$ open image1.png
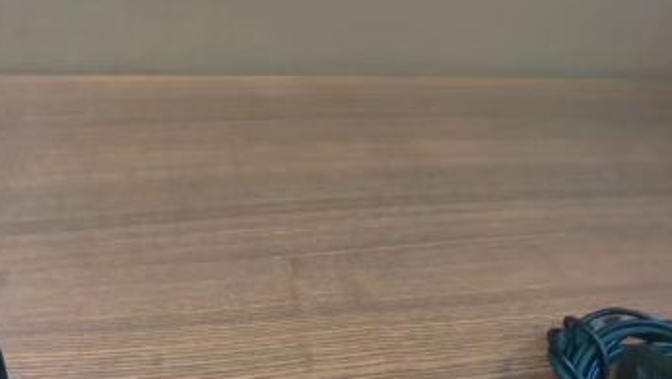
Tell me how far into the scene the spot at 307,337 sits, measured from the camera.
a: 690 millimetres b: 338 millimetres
b
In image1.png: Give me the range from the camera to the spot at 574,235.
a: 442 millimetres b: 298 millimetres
a
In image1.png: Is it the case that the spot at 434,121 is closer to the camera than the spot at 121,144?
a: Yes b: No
b
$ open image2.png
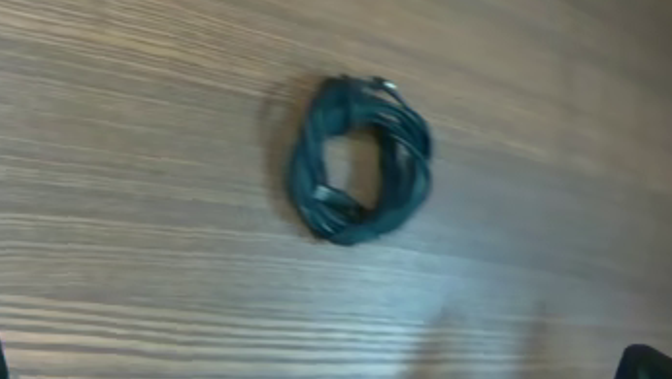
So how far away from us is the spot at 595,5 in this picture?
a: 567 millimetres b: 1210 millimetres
a
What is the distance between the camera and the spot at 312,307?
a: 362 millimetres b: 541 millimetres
a
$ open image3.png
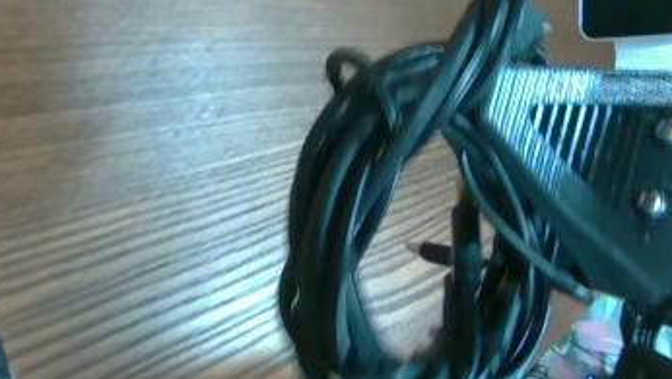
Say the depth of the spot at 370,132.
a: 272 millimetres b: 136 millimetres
b
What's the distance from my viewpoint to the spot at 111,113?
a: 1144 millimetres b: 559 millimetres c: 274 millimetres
c
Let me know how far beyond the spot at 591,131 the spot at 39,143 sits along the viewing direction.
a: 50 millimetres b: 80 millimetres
b
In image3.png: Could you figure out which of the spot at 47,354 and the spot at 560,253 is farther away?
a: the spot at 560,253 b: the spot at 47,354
b
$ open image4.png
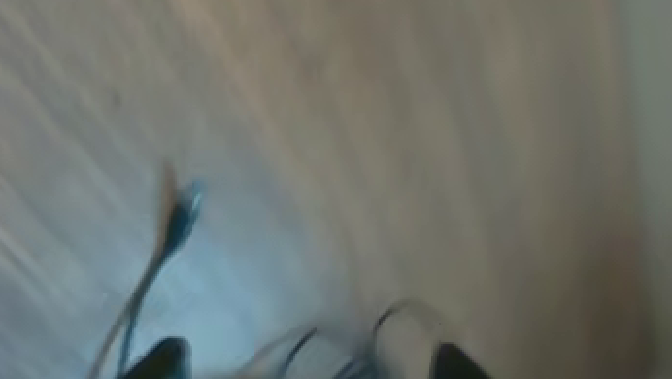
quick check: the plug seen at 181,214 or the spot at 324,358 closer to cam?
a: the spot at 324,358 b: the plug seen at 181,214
b
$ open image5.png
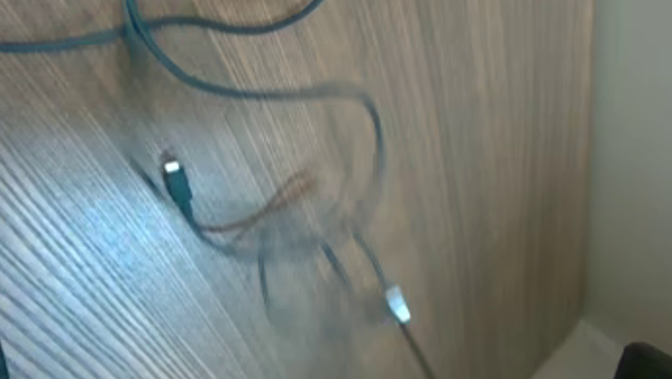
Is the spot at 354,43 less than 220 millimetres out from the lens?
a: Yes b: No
b
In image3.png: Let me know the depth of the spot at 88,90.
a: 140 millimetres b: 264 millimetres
b
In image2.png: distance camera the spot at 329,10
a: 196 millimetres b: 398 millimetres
b
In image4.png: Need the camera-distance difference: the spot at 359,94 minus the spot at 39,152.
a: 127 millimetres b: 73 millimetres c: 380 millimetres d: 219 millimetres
a
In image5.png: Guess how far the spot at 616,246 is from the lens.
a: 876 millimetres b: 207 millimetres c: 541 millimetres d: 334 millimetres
a
